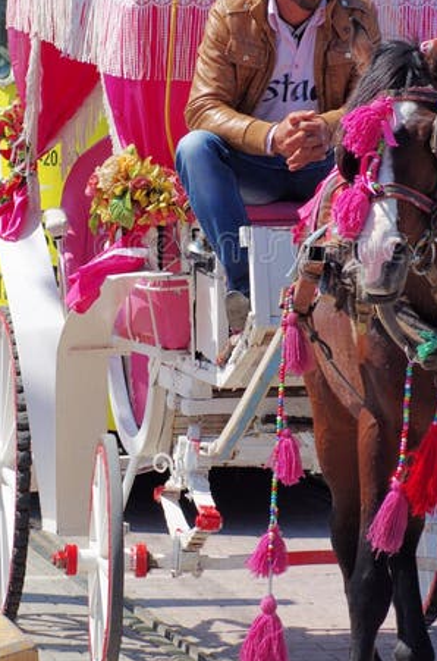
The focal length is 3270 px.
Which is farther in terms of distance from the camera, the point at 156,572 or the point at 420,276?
the point at 156,572

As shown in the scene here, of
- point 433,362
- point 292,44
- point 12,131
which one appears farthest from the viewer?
point 12,131

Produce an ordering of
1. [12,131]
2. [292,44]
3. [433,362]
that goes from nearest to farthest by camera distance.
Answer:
[433,362] → [292,44] → [12,131]

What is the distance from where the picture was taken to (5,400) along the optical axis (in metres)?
12.0

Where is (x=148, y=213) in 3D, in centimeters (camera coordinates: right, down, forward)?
(-22, -37, 1044)

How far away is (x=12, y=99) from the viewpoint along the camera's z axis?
13983 mm

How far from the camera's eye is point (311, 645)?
11233 millimetres

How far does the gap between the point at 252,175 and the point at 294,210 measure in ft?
0.62

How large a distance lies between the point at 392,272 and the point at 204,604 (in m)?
4.42

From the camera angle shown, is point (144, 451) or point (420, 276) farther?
point (144, 451)

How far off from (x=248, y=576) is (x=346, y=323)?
4032mm

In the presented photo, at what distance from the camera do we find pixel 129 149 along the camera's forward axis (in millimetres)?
10607

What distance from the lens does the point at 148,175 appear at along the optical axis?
1044cm

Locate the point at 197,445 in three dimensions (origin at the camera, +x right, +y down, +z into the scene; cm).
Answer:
(-7, 37, 1041)

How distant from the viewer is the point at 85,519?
37.7 ft

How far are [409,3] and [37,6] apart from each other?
1.49 meters

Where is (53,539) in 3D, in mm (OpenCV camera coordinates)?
(-697, 883, 13852)

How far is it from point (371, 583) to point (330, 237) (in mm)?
1005

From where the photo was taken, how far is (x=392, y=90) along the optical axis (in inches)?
328

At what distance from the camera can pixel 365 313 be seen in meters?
8.68

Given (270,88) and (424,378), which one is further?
(270,88)

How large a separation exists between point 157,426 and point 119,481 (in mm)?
473

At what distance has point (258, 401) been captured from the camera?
9.84m
